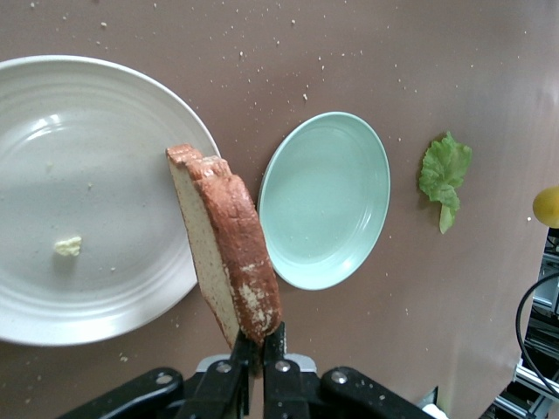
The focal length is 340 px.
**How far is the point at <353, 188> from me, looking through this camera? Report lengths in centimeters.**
around 42.8 cm

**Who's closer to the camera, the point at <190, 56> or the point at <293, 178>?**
the point at <190, 56>

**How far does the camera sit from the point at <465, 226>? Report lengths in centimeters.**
around 67.6 cm

